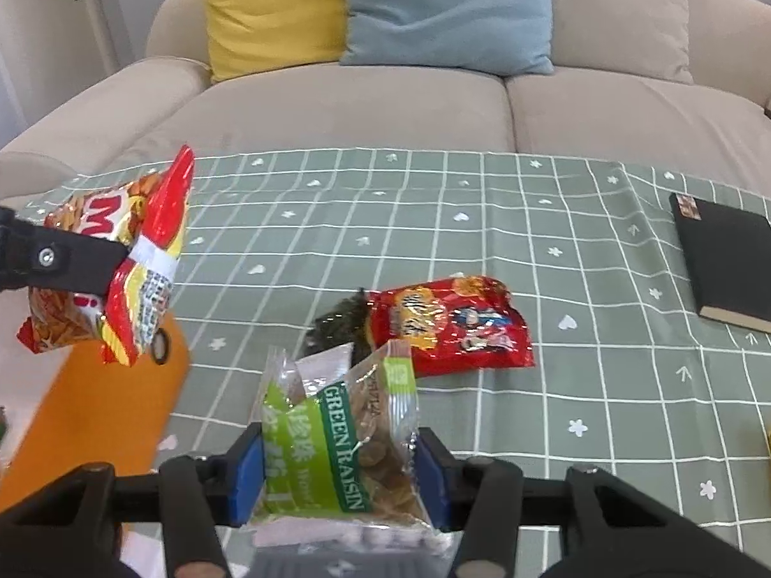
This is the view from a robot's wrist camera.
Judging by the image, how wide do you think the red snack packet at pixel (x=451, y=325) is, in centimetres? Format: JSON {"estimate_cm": 11.4}
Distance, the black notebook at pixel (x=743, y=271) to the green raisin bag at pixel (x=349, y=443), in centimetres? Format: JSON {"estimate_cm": 45.8}
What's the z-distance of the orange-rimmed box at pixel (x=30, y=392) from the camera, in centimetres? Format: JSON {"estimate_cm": 37.9}
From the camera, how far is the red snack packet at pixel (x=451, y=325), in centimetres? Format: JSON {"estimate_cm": 33.9}
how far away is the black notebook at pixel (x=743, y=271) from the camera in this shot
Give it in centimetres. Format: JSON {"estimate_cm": 34.8}
